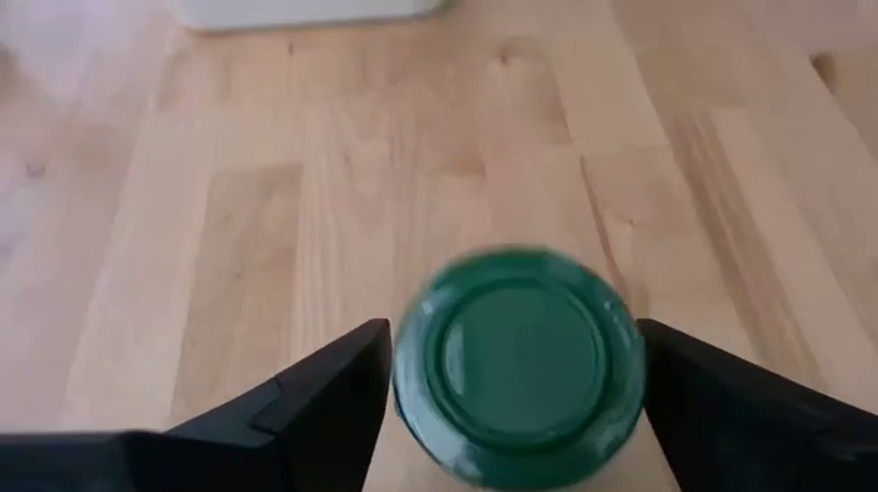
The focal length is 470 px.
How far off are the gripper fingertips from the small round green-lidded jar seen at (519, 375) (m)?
Estimated at 0.028 meters.
